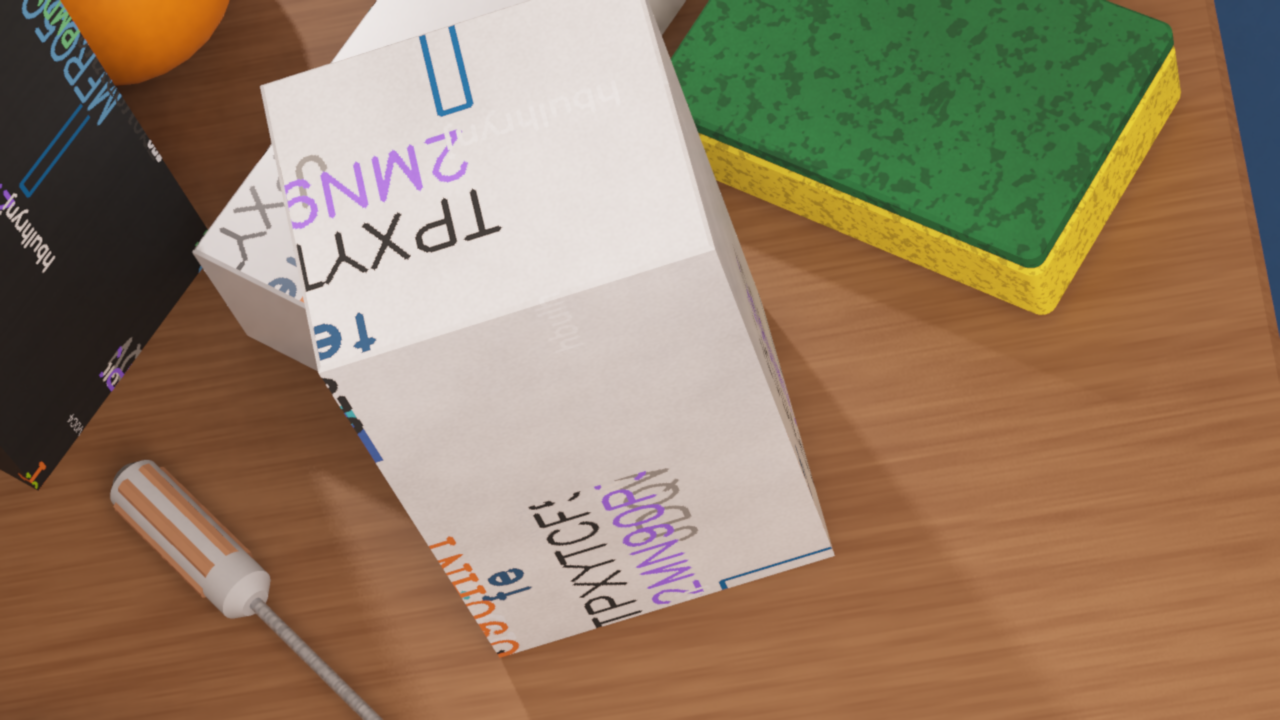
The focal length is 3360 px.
Q1. Estimate the distance from the camera to the sponge located at 936,123. [cm] A rough figure will do. Number only.
A1. 71

Q2. I'm trying to tell which is farther from the camera, the screwdriver located at 210,559 or the box located at 544,316.
A2. screwdriver

Q3. What is the depth value of pixel 741,261, in cm? A rough figure will do. Number only.
A3. 69

Q4. What's the distance to pixel 540,309 from the camera position, in cm? A rough figure will do. Number only.
A4. 59

Q5. What's the depth of pixel 783,643 in this frame, in cm? A rough figure will do. Number only.
A5. 70

Q6. Say the depth of pixel 752,152. [cm] A rough figure will do. Number only.
A6. 73

Q7. What's the camera's distance to pixel 808,423, in cm? A rough figure will do. Number only.
A7. 72

Q8. How far do you reckon the box located at 544,316 is from the screwdriver located at 210,559, in cm? A rough figure will do. Number only.
A8. 15

